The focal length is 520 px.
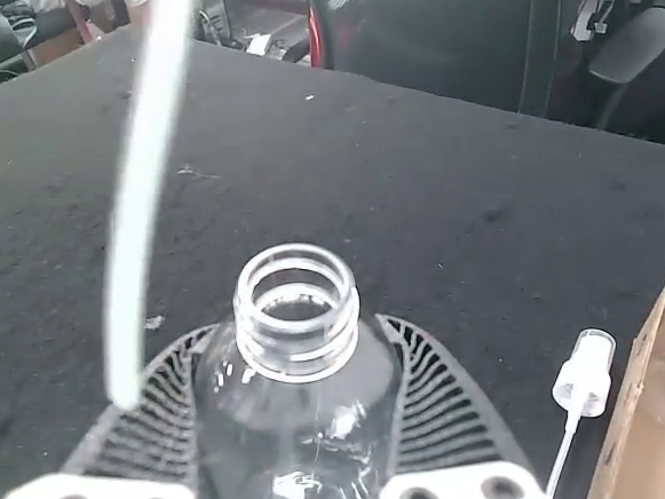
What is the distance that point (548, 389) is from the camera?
0.258 metres

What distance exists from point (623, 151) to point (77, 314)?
1.293 ft

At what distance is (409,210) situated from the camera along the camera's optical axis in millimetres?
356

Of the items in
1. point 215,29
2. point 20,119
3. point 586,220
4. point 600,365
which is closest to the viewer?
point 600,365

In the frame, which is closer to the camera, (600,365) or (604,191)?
(600,365)

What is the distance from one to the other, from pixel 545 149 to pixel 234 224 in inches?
9.50

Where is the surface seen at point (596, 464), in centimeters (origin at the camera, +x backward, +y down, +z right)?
(-23.7, 9.6, 11.8)

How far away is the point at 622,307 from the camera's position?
0.966 feet

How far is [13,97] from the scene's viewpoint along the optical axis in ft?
1.671

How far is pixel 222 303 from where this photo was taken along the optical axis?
1.003 feet

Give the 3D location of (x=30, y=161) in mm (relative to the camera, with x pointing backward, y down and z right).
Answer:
(-429, -73, -251)

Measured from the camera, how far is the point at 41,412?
27.2 cm

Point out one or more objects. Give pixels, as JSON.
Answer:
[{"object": "uncapped bottle", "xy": [289, 430]}, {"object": "dip tube", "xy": [151, 177]}]

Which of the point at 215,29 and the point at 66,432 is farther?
the point at 215,29

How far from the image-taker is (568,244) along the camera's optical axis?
1.075 ft

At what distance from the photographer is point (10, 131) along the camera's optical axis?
18.36 inches

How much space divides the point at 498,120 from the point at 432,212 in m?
0.127

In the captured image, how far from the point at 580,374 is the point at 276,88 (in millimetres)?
361
